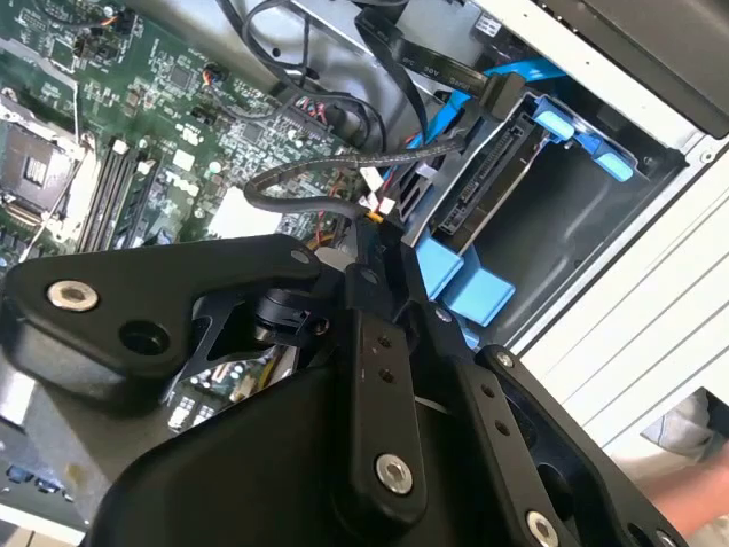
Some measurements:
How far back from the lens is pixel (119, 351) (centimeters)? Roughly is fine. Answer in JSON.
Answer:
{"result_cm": 7}
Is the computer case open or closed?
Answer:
The case is open, with its insides exposed.
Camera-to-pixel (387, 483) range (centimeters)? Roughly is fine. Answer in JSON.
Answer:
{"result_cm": 6}
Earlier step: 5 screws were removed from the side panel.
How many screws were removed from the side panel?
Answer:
5 screws were removed from the side panel.
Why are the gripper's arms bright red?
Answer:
They aren't red; they're black.
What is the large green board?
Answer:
It is a computer circuit board.
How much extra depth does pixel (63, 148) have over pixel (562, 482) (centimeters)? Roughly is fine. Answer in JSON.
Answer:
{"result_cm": 24}
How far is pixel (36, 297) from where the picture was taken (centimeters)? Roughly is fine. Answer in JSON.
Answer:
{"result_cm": 7}
